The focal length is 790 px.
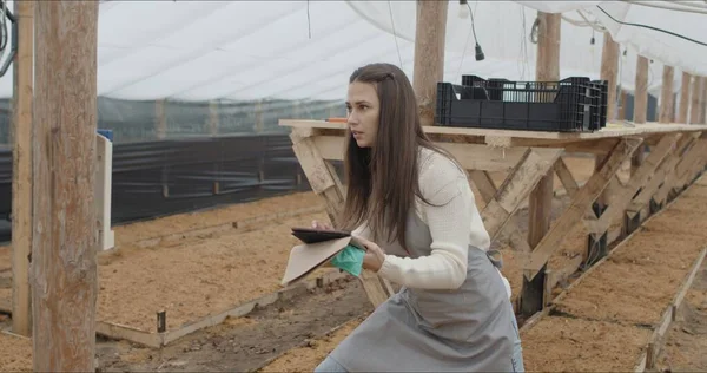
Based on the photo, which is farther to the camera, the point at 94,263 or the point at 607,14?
the point at 607,14

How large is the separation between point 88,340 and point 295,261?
79cm

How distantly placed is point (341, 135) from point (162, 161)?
6832 millimetres

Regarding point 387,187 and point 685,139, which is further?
point 685,139

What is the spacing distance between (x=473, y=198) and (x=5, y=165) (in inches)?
274

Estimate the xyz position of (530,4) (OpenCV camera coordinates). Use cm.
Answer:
(128, -131, 570)

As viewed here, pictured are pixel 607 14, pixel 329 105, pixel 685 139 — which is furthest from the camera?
pixel 329 105

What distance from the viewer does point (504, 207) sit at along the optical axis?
4.25m

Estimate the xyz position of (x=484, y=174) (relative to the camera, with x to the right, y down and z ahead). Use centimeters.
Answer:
(88, -8, 529)

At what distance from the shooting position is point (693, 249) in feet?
29.6

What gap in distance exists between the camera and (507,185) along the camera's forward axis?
13.9 feet

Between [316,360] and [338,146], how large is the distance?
1527 mm

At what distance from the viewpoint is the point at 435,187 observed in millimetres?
2285

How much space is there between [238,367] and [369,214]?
3195mm

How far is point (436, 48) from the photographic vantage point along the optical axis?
4.93m

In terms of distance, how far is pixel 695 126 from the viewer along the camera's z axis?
1099 cm

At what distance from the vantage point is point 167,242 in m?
9.23

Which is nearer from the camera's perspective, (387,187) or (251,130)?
(387,187)

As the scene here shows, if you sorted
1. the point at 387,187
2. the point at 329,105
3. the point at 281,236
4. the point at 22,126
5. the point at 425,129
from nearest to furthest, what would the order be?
the point at 387,187 < the point at 425,129 < the point at 22,126 < the point at 281,236 < the point at 329,105

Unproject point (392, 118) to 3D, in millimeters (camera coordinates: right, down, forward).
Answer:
(118, -202, 2354)

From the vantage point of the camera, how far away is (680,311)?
6766 mm

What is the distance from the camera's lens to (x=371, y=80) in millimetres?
2355

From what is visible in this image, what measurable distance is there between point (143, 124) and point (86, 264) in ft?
28.6
